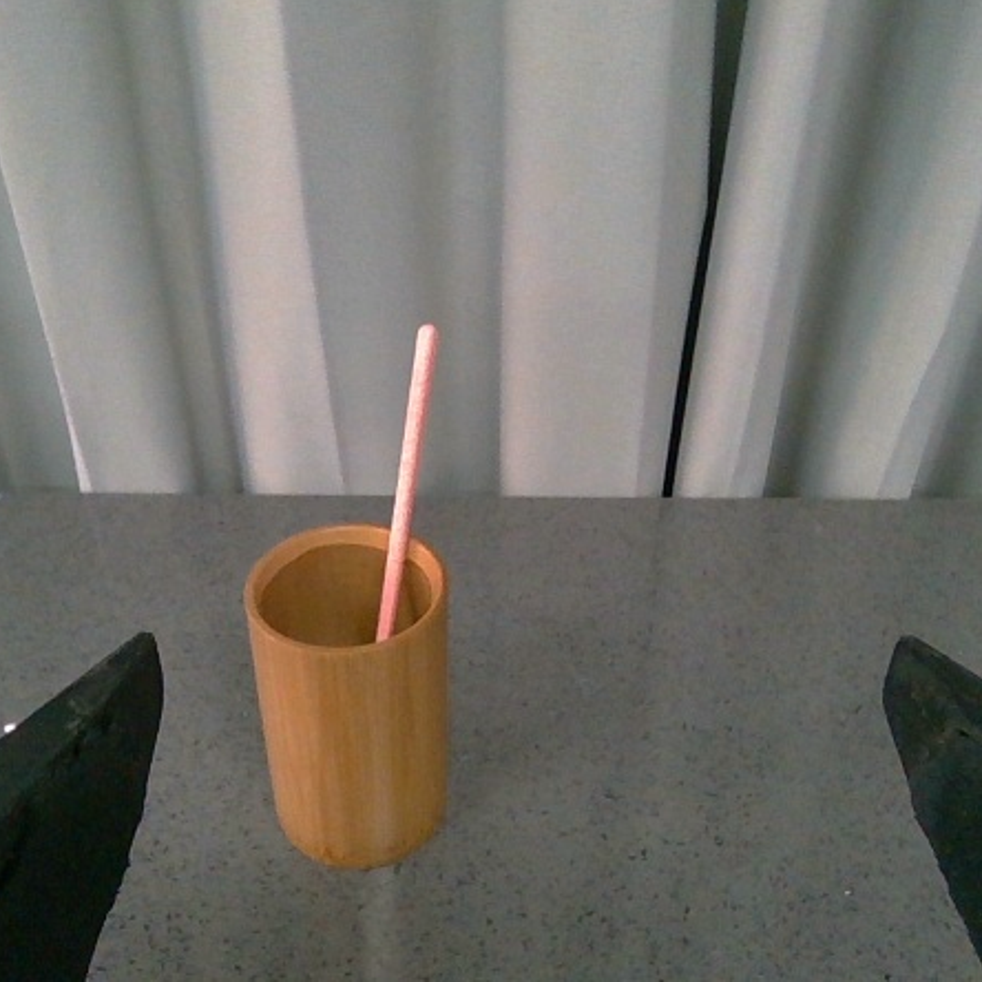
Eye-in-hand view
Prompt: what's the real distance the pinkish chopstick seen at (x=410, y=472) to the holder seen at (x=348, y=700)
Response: 96 millimeters.

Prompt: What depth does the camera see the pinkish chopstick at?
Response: 368 millimeters.

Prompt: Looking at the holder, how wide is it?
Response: 74 millimeters.

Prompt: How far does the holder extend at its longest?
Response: 147 millimeters.

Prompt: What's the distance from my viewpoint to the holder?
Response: 329 millimeters.

